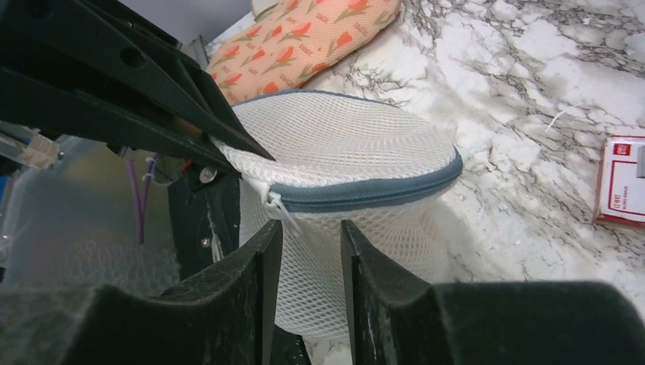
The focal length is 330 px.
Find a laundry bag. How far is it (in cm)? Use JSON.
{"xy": [366, 165], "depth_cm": 16.5}
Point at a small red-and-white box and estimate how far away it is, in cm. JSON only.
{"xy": [619, 209], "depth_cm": 23.2}
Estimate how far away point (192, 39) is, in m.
0.689
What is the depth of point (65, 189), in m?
0.635
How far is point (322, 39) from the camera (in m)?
0.433
